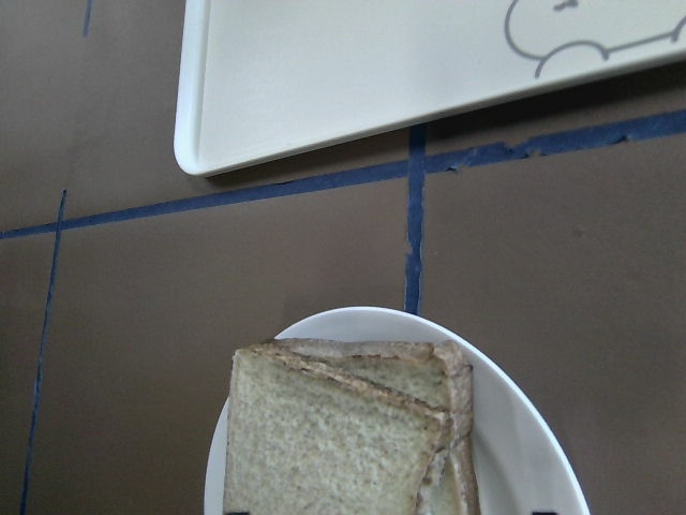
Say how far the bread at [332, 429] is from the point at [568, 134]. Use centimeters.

16.6 cm

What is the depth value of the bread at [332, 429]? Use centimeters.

19.8 cm

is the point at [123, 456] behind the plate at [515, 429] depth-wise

Yes

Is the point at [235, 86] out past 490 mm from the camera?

No

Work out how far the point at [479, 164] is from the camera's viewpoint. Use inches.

9.8 in

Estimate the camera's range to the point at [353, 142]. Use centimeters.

29.7 cm

